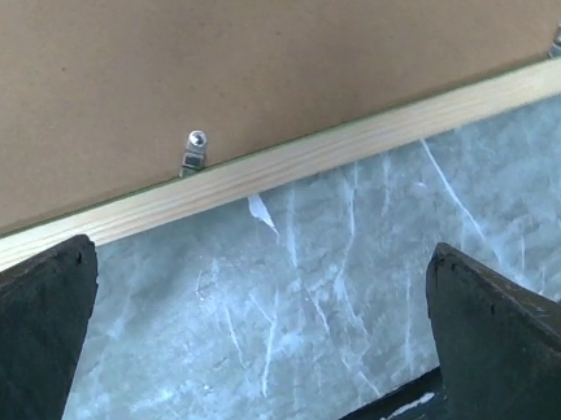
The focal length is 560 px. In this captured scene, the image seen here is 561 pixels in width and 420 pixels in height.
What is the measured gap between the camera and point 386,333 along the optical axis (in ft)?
0.901

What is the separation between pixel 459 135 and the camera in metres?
0.260

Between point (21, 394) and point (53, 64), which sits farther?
point (53, 64)

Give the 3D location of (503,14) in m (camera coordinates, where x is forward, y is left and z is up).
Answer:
(0.251, -0.102, 0.089)

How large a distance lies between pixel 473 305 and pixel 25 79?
0.200m

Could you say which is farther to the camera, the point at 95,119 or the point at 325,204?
the point at 325,204

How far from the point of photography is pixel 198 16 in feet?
0.767

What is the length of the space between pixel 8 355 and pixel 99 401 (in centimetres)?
17.4

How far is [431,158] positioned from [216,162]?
0.100m

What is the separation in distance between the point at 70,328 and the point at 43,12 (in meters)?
0.151

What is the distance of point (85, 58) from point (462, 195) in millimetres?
181

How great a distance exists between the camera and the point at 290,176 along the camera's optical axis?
0.828ft

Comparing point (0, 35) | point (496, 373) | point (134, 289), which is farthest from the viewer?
point (134, 289)

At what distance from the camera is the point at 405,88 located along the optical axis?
0.252 meters

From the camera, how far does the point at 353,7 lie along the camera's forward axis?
24.1 centimetres

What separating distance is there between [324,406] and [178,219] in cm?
11.7

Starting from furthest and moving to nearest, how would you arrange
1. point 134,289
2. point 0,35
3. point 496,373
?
point 134,289
point 0,35
point 496,373

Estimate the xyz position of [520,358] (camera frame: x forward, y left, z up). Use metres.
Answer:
(0.091, -0.039, -0.024)

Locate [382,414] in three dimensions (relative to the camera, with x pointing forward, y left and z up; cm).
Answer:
(28.3, -5.1, -10.2)

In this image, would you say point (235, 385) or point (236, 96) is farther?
point (235, 385)

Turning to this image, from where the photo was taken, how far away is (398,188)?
261mm

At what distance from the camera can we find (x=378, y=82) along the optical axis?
0.818 feet

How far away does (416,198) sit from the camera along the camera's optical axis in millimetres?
263
